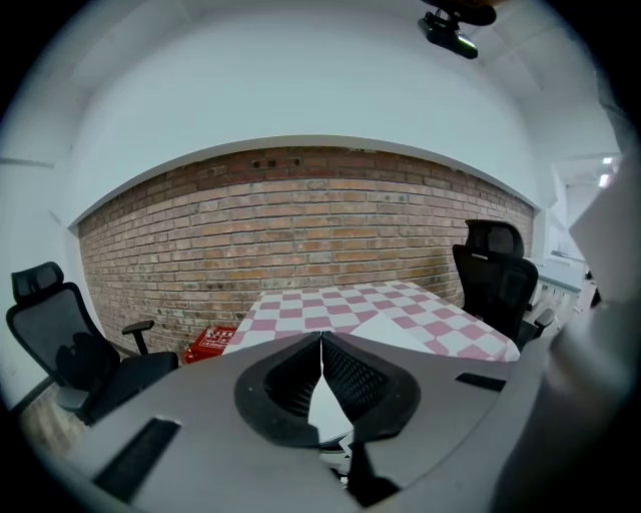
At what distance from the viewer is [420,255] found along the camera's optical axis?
0.787 metres

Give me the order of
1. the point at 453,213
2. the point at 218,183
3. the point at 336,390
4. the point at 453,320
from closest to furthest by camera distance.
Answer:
the point at 336,390
the point at 453,320
the point at 218,183
the point at 453,213

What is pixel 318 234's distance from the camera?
70.8cm

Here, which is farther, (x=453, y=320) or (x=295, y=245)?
(x=295, y=245)

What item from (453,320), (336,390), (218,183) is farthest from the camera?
(218,183)

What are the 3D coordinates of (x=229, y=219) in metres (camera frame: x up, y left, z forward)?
(0.181, 0.437, 0.652)

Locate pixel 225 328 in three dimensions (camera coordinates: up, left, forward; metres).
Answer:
(-0.397, 0.535, 0.726)

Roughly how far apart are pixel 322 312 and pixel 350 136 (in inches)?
27.65

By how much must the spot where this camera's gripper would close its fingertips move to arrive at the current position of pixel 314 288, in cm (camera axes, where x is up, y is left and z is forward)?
(-10.0, 3.8, 64.0)

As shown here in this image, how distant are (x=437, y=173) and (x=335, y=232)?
0.738 metres

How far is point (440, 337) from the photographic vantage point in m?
0.333

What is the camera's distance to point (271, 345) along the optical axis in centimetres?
8.3

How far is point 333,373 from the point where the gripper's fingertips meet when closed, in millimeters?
33

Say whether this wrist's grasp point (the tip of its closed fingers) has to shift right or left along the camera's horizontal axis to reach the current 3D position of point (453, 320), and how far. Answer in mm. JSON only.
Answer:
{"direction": "right", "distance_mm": 432}

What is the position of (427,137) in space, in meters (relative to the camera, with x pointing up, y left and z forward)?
(0.594, -0.524, 0.540)

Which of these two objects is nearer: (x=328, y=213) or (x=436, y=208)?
(x=328, y=213)

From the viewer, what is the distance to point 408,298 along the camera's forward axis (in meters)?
0.585

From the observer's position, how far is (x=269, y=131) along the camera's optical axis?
479 mm

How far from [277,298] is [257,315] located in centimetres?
14.6

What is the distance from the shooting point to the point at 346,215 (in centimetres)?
70.5

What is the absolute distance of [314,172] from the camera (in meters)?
0.654

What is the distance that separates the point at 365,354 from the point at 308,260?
65.9 cm

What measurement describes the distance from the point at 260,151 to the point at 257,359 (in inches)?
32.09

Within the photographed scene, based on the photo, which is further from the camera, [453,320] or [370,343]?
[453,320]

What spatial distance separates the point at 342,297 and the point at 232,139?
31.78 inches

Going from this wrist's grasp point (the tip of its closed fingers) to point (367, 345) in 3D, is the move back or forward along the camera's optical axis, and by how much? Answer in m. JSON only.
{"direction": "back", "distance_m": 0.026}

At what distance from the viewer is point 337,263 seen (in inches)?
29.18
